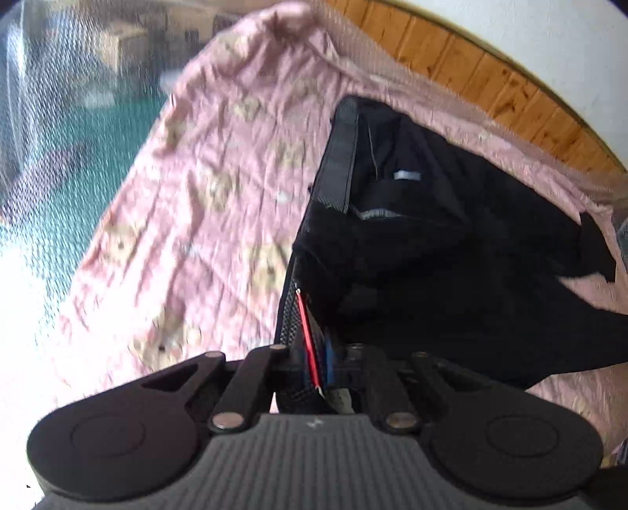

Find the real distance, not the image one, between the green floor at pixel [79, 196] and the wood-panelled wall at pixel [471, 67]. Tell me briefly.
Best guess: 0.763 m.
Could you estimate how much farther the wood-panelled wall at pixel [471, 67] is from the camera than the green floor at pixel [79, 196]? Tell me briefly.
Looks like 0.146 m.
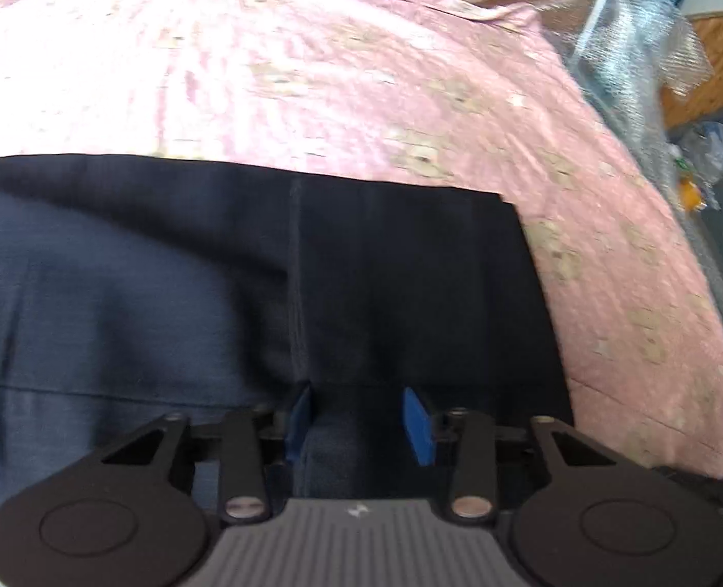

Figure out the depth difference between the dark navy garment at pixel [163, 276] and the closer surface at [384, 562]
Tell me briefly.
0.117 m behind.
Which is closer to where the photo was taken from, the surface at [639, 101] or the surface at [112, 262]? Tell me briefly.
Looks like the surface at [112, 262].
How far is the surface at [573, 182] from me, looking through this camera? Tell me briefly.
It's roughly 0.279 m from the lens.
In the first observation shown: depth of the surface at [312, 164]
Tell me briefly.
Depth: 0.433 m.
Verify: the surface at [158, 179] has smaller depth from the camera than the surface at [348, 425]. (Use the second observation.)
No.
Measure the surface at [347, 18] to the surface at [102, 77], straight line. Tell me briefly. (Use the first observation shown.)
Estimated: 0.456 m.
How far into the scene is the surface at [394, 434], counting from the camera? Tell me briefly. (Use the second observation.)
I'd estimate 0.163 m.
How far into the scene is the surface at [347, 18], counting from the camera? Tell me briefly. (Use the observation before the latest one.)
0.409 m or so.
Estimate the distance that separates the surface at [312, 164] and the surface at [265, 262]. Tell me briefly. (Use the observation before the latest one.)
Roughly 0.188 m.
